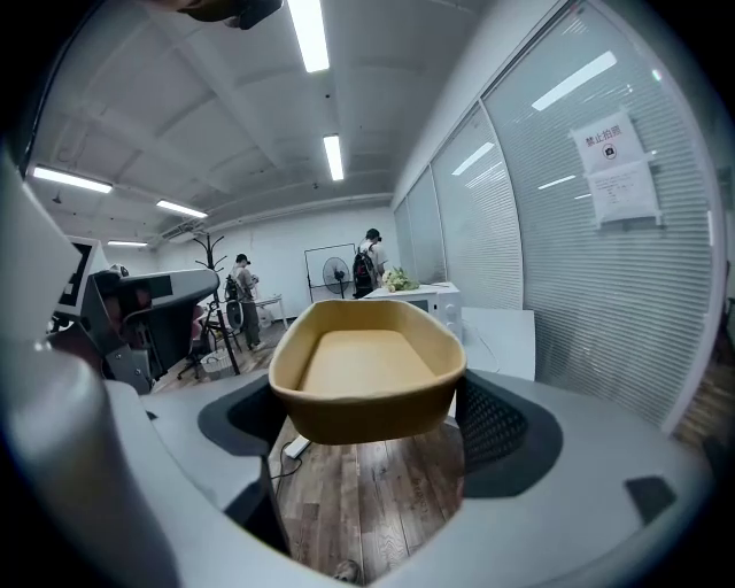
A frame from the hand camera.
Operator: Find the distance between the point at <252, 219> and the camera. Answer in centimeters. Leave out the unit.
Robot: 382.1
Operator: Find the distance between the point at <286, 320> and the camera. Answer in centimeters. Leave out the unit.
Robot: 430.2
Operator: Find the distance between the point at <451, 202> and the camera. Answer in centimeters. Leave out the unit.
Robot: 171.2
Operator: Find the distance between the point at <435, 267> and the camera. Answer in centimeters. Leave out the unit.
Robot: 248.5
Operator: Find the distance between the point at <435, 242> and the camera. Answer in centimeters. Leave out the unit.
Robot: 231.4
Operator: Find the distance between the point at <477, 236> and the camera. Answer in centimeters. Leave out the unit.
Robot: 144.1
